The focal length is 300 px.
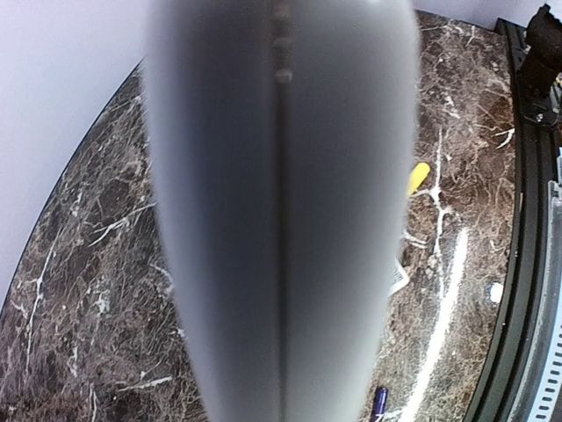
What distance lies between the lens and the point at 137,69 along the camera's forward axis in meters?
0.544

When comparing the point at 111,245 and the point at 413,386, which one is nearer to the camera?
the point at 413,386

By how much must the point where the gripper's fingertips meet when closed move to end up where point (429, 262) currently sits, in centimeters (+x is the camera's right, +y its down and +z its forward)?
(16.8, 0.1, 20.4)

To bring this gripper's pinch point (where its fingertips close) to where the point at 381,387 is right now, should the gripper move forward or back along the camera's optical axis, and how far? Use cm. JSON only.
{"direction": "back", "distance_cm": 2.4}

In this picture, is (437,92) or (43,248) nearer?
(437,92)

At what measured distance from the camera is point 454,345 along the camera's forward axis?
0.257 meters

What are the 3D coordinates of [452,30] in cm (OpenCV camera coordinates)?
(33.9, -34.3, 42.9)

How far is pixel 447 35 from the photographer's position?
424mm

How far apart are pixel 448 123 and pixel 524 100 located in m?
0.164

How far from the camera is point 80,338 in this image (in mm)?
338

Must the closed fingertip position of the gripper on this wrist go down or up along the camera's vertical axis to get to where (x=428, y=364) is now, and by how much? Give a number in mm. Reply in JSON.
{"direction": "down", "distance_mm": 103}

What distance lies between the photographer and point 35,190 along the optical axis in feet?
1.456

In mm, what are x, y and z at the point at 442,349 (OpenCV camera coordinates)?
(176, 143, 258)

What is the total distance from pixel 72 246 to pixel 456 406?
55.5 cm

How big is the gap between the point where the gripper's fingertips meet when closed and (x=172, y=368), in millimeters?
274

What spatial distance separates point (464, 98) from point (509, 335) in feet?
1.083

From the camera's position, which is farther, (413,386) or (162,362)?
(162,362)

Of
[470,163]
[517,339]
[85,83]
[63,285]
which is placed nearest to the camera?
[517,339]

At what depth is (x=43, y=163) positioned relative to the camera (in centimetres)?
44.7

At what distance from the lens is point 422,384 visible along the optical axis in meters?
0.249

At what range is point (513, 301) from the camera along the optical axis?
10.06 inches

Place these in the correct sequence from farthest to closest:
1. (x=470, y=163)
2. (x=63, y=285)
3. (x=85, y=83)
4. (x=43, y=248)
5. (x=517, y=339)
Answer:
(x=85, y=83) → (x=43, y=248) → (x=63, y=285) → (x=470, y=163) → (x=517, y=339)

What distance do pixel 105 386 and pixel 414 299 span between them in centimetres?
39.2

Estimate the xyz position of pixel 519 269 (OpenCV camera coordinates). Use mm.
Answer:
(287, 67, 266)

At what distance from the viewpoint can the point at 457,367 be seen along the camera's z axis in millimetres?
246

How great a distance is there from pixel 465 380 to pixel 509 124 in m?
0.352

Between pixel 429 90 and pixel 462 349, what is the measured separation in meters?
0.351
